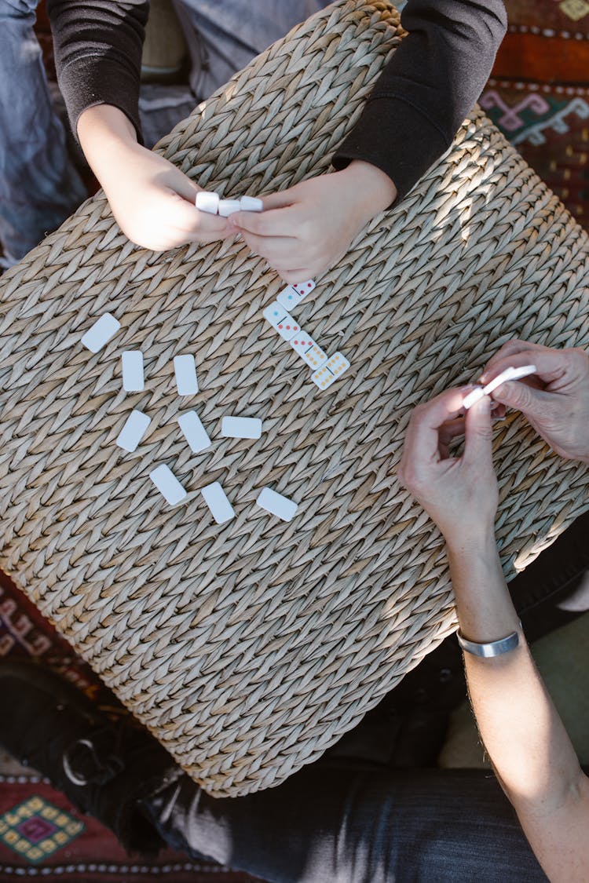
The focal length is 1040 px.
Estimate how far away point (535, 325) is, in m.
1.08
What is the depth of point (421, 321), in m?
1.06
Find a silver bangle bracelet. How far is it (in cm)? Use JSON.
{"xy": [491, 645], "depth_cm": 104.4}
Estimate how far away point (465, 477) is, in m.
1.01
